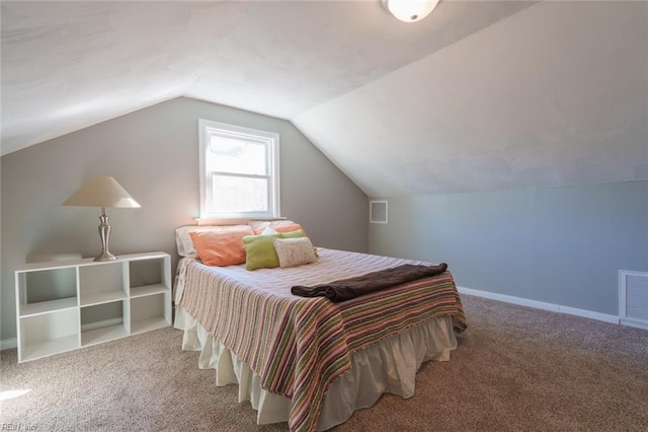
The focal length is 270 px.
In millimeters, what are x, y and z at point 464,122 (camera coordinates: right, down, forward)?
(1356, -906, 2658)

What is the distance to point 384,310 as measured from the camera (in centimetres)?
168

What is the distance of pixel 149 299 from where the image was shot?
275 cm

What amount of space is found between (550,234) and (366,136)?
7.67 feet

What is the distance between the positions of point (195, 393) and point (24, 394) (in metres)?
1.03

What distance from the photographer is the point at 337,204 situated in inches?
173

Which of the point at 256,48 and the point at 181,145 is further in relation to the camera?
the point at 181,145

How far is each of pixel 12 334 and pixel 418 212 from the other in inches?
177

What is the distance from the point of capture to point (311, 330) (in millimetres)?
1334

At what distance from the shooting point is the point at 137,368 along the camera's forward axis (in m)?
1.95

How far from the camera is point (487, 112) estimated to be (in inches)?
97.0

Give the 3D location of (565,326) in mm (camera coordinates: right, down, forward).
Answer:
(2275, 1035, 2590)

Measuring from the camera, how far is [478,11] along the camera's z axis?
170 centimetres

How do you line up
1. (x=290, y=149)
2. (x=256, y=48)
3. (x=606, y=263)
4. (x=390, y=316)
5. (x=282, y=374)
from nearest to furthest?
(x=282, y=374) < (x=390, y=316) < (x=256, y=48) < (x=606, y=263) < (x=290, y=149)

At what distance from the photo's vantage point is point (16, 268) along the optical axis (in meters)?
2.08

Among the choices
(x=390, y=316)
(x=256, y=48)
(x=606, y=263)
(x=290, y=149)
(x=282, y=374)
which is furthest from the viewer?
(x=290, y=149)

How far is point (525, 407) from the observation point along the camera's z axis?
5.07ft

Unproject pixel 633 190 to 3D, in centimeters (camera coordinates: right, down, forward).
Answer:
(287, -24, 255)

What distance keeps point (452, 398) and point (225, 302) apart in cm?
154

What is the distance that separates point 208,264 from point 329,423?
1619 millimetres

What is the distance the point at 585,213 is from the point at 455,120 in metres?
1.66

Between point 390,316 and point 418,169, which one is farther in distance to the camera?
point 418,169

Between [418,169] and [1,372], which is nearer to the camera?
[1,372]
